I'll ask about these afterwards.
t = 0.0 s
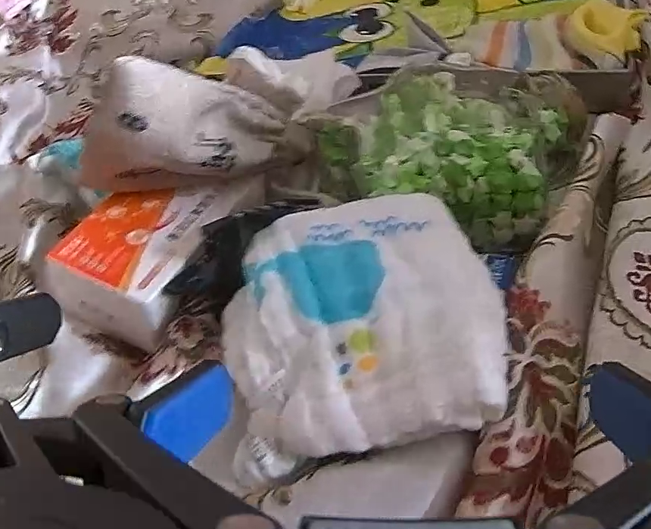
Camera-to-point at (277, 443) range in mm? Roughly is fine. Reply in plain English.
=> Its depth is about 226 mm.
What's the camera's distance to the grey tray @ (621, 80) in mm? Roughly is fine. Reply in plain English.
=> 337 mm or so.
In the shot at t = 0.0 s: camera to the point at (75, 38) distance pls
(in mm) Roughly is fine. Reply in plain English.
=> Roughly 623 mm.
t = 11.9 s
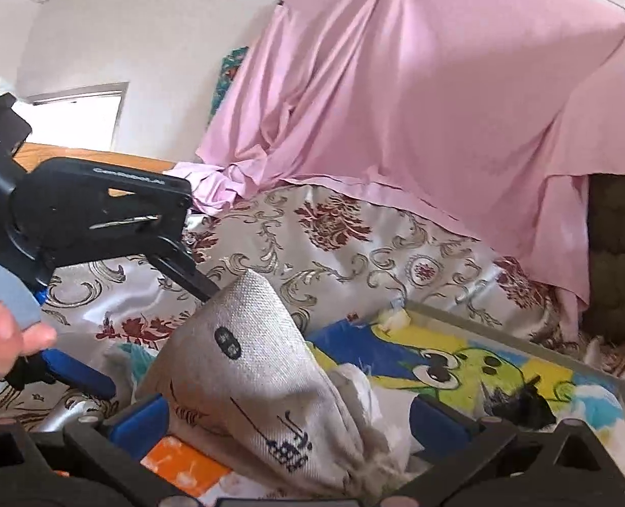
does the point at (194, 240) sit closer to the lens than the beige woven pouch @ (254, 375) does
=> no
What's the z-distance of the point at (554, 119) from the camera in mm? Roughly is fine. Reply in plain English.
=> Approximately 876 mm.
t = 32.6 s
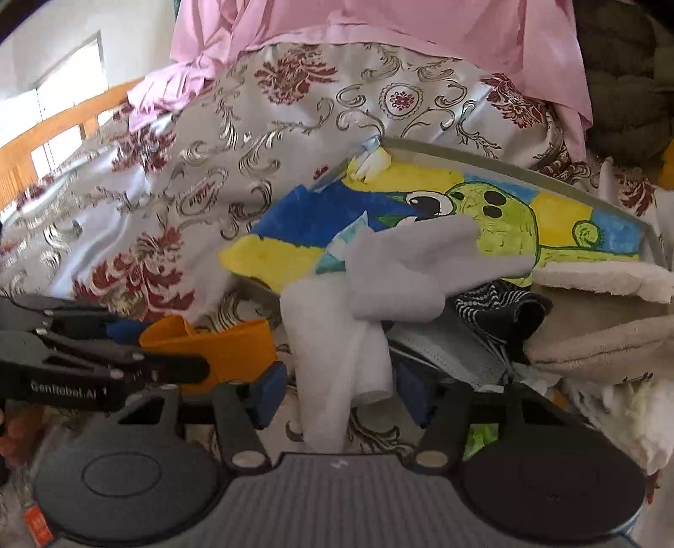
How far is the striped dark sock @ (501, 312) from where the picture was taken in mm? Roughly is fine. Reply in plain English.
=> About 132 mm.
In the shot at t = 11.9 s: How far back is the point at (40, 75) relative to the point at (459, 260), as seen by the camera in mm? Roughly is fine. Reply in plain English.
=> Looks like 982 mm.
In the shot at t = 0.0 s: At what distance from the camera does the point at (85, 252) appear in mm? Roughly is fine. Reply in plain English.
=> Approximately 295 mm.
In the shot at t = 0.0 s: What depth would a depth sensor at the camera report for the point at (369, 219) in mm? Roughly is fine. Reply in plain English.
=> About 263 mm.
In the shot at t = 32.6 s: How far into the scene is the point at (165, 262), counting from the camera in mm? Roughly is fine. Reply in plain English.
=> 272 mm.
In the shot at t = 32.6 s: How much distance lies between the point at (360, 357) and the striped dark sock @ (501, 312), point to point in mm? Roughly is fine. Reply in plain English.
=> They're about 75 mm apart.
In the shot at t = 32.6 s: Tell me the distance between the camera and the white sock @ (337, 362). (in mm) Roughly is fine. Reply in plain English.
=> I'd estimate 163 mm.
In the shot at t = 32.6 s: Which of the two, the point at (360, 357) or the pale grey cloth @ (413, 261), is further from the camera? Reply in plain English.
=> The pale grey cloth @ (413, 261) is further away.
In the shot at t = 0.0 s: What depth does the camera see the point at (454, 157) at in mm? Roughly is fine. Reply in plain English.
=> Approximately 296 mm.
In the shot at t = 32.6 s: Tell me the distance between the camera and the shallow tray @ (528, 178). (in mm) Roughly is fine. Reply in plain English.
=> That's 284 mm.
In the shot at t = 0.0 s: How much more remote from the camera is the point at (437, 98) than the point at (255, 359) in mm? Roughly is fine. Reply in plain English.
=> The point at (437, 98) is farther by 92 mm.
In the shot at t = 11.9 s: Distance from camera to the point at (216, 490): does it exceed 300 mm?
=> no
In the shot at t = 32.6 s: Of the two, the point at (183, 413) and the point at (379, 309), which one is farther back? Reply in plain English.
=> the point at (379, 309)
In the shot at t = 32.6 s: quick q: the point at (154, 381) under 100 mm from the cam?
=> no
